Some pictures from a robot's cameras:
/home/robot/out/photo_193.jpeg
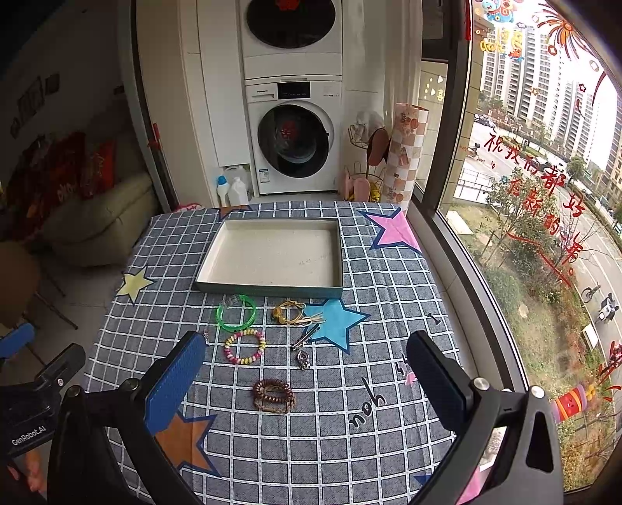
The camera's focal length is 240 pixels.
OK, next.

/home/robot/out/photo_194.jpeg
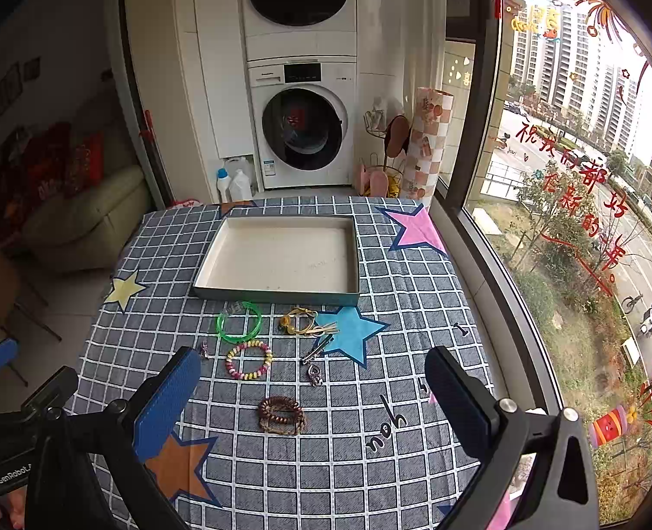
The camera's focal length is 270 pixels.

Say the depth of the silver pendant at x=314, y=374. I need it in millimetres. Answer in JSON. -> {"value_mm": 361}
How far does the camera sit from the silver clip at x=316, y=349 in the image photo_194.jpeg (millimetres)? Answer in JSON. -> {"value_mm": 384}
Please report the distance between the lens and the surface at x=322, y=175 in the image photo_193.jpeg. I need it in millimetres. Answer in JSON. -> {"value_mm": 1616}
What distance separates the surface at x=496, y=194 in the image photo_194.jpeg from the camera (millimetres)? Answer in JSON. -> {"value_mm": 1069}
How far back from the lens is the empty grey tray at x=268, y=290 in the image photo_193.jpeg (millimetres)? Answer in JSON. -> {"value_mm": 445}
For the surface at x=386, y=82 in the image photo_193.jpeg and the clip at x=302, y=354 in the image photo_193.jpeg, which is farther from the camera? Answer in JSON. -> {"value": "surface at x=386, y=82 in the image photo_193.jpeg"}
